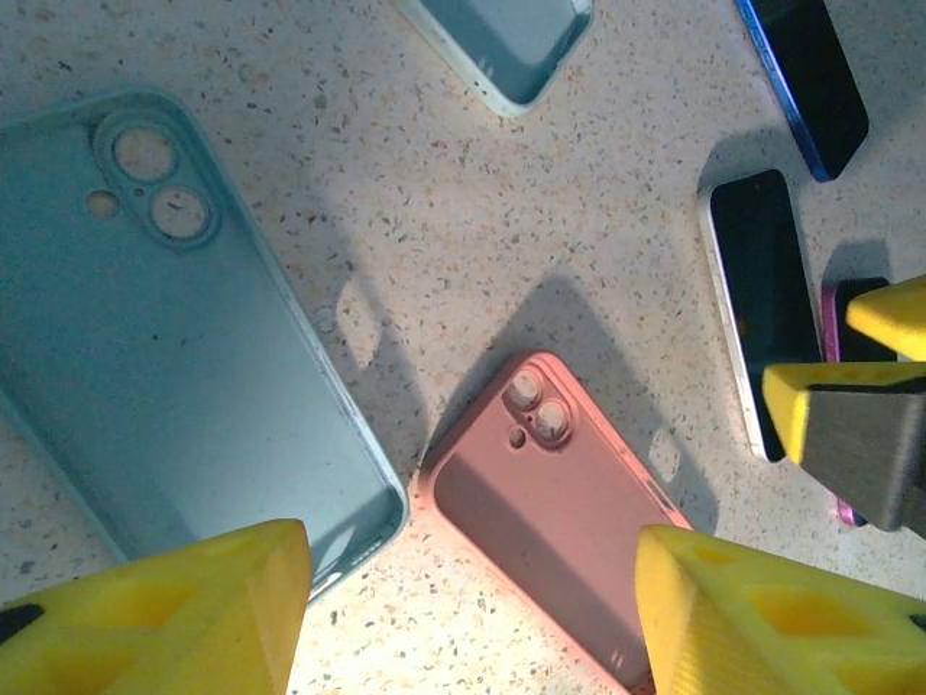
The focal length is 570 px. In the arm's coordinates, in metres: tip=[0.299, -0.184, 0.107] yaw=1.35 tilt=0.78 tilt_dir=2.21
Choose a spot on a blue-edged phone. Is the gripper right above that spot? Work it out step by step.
Blue-edged phone: pixel (803, 74)
Spot straight below the gripper: (306, 481)
Error right in the picture ≈ 0.275 m
Error up in the picture ≈ 0.211 m
Picture right, in the arm's axes = (cos(yaw), sin(yaw)) = (cos(1.35), sin(1.35)) = (0.219, 0.976)
Picture up, in the arm's axes = (-sin(yaw), cos(yaw)) = (-0.976, 0.219)
Move = error right × picture right + error up × picture up = 0.275 × (0.219, 0.976) + 0.211 × (-0.976, 0.219) = (-0.146, 0.315) m
Target = tip + move = (0.299, -0.184) + (-0.146, 0.315) = (0.153, 0.131) m
Length of the move = √((-0.146)² + 0.315²) = 0.347 m
Lined up (within 0.02 m)? 0.347 ≥ 0.02, so no
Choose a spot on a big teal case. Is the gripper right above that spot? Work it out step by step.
Big teal case: pixel (161, 333)
Spot straight below the gripper: (306, 481)
Error right in the picture ≈ -0.041 m
Error up in the picture ≈ 0.043 m
Picture right, in the arm's axes = (cos(yaw), sin(yaw)) = (cos(1.35), sin(1.35)) = (0.219, 0.976)
Picture up, in the arm's axes = (-sin(yaw), cos(yaw)) = (-0.976, 0.219)
Move = error right × picture right + error up × picture up = -0.041 × (0.219, 0.976) + 0.043 × (-0.976, 0.219) = (-0.051, -0.031) m
Target = tip + move = (0.299, -0.184) + (-0.051, -0.031) = (0.248, -0.215) m
Length of the move = √((-0.051)² + (-0.031)²) = 0.060 m
Lined up (within 0.02 m)? 0.060 ≥ 0.02, so no
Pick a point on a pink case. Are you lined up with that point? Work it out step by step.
Pink case: pixel (557, 507)
Spot straight below the gripper: (306, 481)
Error right in the picture ≈ 0.099 m
Error up in the picture ≈ -0.017 m
Picture right, in the arm's axes = (cos(yaw), sin(yaw)) = (cos(1.35), sin(1.35)) = (0.219, 0.976)
Picture up, in the arm's axes = (-sin(yaw), cos(yaw)) = (-0.976, 0.219)
Move = error right × picture right + error up × picture up = 0.099 × (0.219, 0.976) + (-0.017) × (-0.976, 0.219) = (0.038, 0.093) m
Target = tip + move = (0.299, -0.184) + (0.038, 0.093) = (0.337, -0.091) m
Length of the move = √(0.038² + 0.093²) = 0.100 m
Lined up (within 0.02 m)? 0.100 ≥ 0.02, so no
